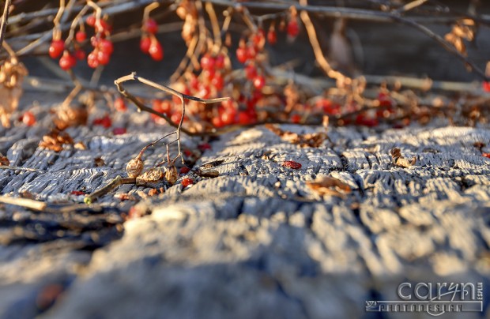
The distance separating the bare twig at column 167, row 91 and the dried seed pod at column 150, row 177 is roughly 34 mm.
